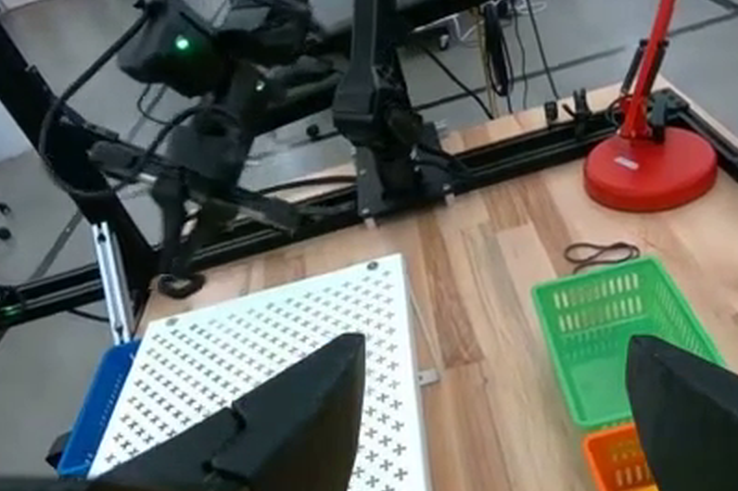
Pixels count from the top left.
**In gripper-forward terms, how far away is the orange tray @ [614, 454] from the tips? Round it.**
approx. 24 cm

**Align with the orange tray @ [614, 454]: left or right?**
right

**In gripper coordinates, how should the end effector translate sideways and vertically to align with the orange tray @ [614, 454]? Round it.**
right 11 cm, down 21 cm

